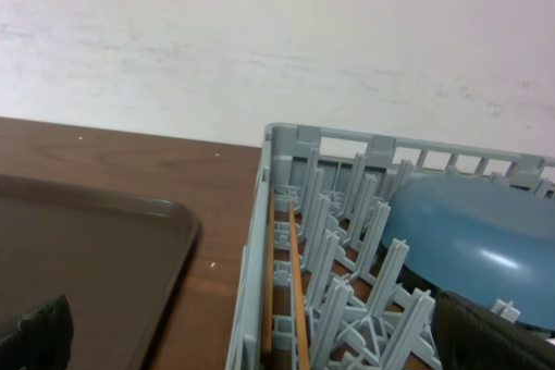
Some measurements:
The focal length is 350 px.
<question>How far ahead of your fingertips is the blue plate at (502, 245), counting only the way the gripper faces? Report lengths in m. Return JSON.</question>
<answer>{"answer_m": 0.144}</answer>
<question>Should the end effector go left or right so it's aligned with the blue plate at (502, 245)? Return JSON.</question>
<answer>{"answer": "right"}</answer>
